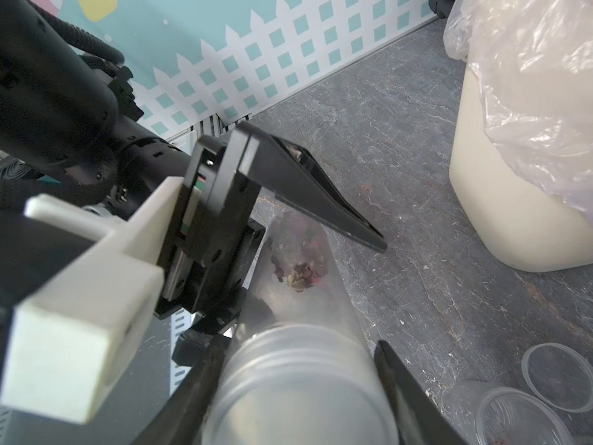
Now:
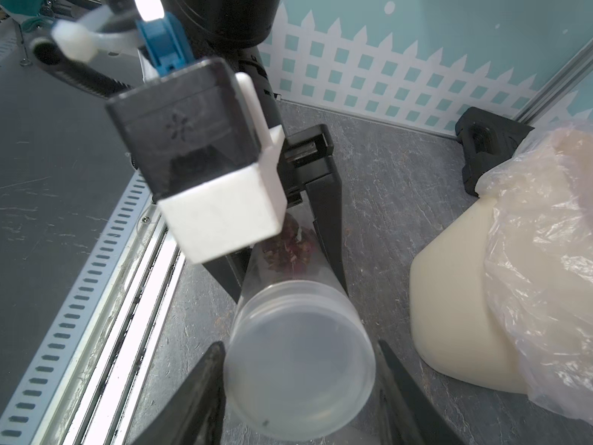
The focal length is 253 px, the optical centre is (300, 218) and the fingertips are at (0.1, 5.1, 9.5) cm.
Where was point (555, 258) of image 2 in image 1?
[556, 68]
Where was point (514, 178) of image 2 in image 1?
[472, 15]
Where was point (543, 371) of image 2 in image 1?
out of view
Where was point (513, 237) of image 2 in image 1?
[503, 80]
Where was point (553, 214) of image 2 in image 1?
[530, 19]
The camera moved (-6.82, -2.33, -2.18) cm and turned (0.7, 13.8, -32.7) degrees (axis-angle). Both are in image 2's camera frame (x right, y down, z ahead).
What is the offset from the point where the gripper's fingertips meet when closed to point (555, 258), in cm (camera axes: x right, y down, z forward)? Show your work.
Same point in image 1: (556, 68)
Lens distortion: small
Without the rotation = (556, 68) rotated by (-0.7, -13.8, 32.7) degrees = (485, 216)
Shift in x = 485 - 555 = -70 px
Pixels from centre = 485 - 300 = 185 px
Depth = (focal length × move right - pixels from centre × move ahead) / shift = (253 × (-6.82) - 185 × (-2.18)) / (-70) = (-1725.46 - (-403.3)) / (-70) = -1322.16 / (-70) = 18.9 cm
Right of the camera ≈ 19.1 cm
Down from the camera ≈ 2.8 cm
Offset = (right, down, depth) - fingertips = (19.1, 2.8, 18.9) - (0.1, 5.1, 9.5) = (19.0, -2.3, 9.4) cm
Would closing now pinch that exact spot? no
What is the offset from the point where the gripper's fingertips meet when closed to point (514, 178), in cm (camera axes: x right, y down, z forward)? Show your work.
Same point in image 1: (472, 15)
Lens distortion: small, but non-square pixels can throw off triangulation
Depth ≈ 23.5 cm
Right of the camera ≈ 19.9 cm
Down from the camera ≈ -3.5 cm
Offset = (right, down, depth) - fingertips = (19.9, -3.5, 23.5) - (0.1, 5.1, 9.5) = (19.8, -8.6, 14.0) cm
Would closing now pinch that exact spot? no
